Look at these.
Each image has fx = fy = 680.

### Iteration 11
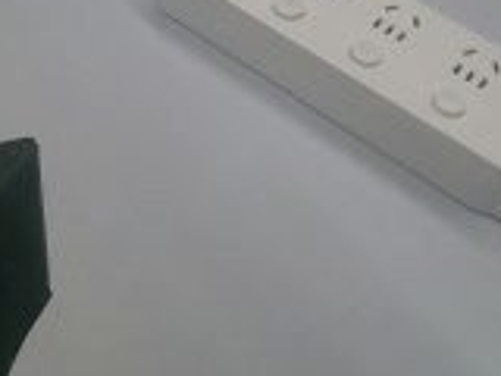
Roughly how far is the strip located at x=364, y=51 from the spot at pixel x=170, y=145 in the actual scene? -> about 93 mm

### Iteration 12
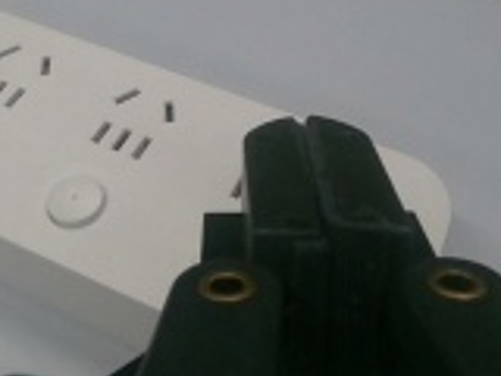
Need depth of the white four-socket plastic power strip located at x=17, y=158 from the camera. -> about 175 mm
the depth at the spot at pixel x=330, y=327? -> about 80 mm

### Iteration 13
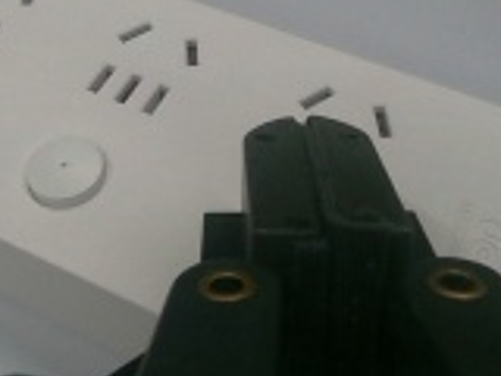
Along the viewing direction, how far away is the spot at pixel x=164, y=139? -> about 125 mm

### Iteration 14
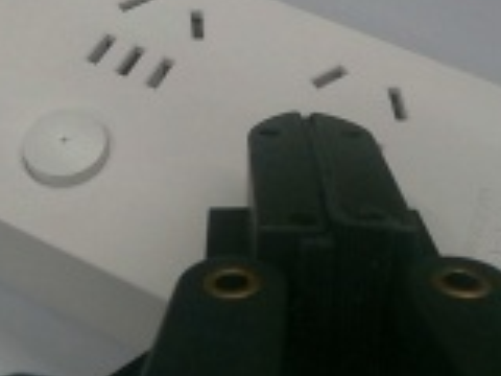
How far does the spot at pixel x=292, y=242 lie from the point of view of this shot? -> about 75 mm
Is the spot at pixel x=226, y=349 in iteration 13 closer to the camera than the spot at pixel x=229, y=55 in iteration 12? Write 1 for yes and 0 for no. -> 1
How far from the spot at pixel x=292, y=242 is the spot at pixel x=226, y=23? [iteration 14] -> about 66 mm

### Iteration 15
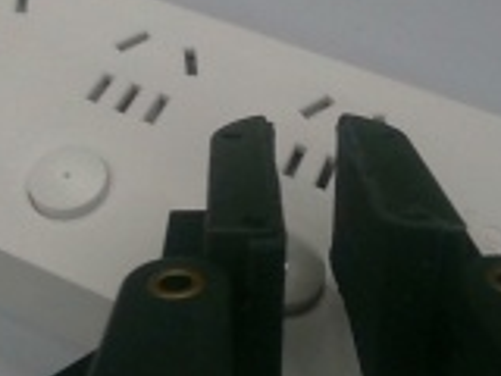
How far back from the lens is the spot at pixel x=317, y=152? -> about 126 mm
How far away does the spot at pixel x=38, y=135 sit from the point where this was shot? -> about 124 mm
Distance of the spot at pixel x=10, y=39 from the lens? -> about 137 mm
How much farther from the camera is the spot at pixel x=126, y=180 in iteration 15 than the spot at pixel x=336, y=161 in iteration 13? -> 31 mm
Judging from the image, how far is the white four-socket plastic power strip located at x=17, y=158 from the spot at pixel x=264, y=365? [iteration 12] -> about 130 mm
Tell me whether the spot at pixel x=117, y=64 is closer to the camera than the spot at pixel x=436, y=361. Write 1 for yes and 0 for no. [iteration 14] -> 0
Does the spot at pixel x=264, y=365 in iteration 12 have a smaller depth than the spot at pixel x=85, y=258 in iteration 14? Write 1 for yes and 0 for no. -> 1
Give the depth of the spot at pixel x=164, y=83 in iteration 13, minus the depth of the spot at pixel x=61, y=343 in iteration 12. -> -48 mm
